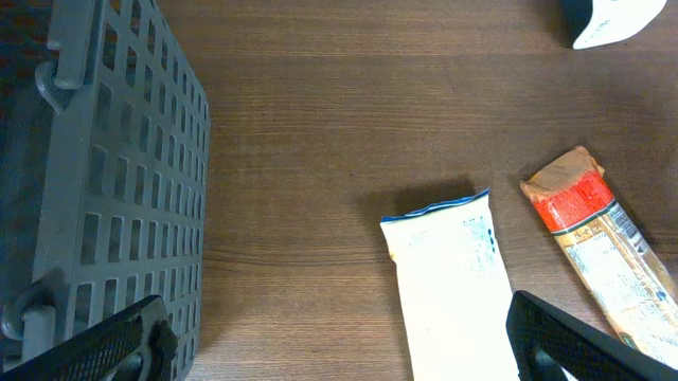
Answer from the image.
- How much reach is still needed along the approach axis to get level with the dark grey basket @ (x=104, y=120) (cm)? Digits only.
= 12.3
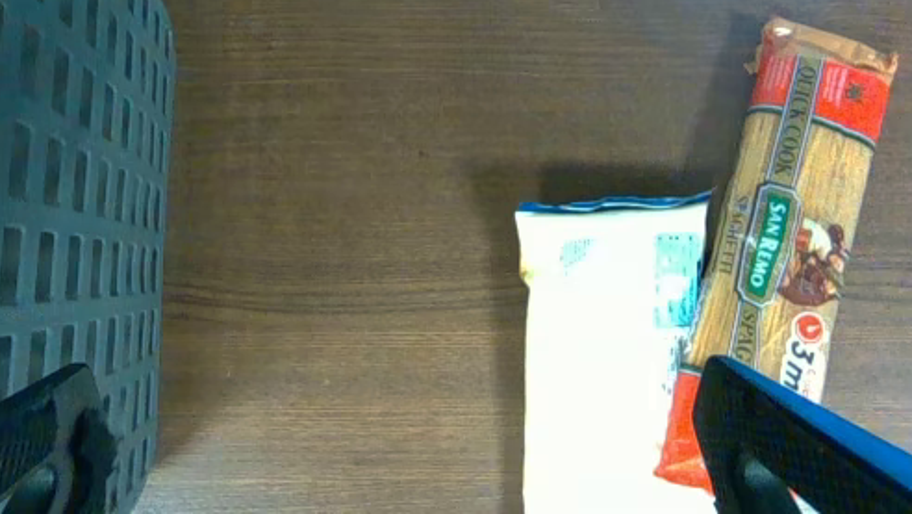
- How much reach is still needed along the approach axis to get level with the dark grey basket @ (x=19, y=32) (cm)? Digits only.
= 14.4
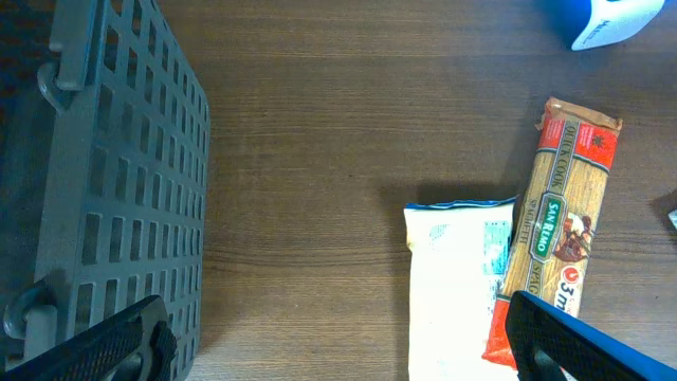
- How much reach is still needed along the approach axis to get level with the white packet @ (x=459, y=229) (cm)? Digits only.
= 25.5
